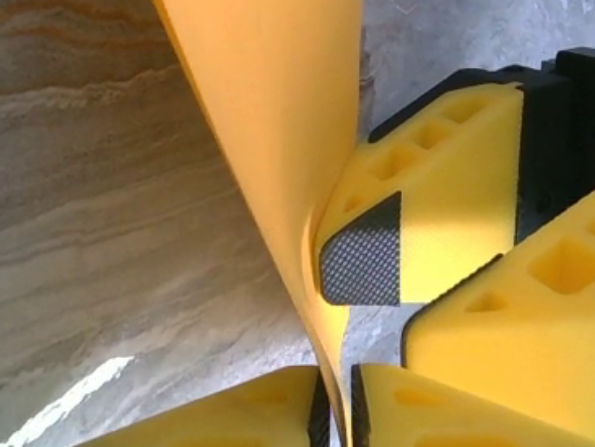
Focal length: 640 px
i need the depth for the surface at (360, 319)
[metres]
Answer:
0.189 metres or so.
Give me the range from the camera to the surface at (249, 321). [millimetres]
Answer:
About 136 millimetres.
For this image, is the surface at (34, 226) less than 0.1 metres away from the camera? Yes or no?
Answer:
Yes
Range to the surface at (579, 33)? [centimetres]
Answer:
Close to 37.8 centimetres.
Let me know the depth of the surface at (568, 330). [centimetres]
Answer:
9.4 centimetres or so.
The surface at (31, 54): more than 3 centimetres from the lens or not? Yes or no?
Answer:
Yes
